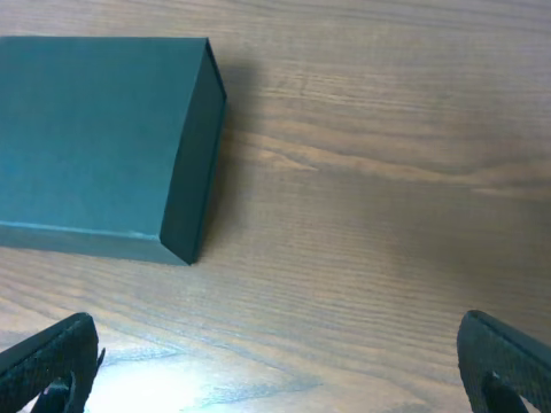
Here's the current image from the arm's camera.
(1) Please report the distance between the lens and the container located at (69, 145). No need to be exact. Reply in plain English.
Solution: It's roughly 11 in from the lens.
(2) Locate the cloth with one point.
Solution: I can't tell, because I don't see any cloth.
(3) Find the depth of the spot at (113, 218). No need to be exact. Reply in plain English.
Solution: It's about 10 in away.
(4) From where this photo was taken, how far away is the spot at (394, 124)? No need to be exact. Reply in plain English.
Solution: Around 14 in.
